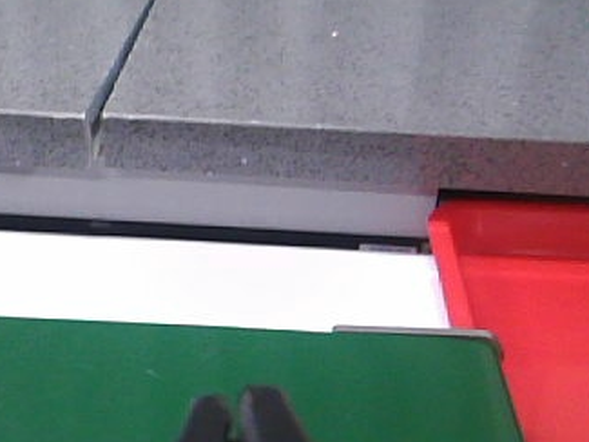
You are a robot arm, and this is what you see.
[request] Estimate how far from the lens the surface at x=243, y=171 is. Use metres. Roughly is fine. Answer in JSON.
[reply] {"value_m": 0.56}
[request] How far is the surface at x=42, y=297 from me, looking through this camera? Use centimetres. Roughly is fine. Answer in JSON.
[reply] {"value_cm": 54}
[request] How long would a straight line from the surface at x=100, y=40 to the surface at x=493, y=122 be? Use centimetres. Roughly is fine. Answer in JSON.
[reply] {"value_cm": 29}
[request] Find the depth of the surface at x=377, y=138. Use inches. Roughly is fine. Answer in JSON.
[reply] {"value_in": 22}
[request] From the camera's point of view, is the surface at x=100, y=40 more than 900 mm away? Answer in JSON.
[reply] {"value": false}
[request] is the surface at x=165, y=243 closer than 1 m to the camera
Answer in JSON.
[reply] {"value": true}
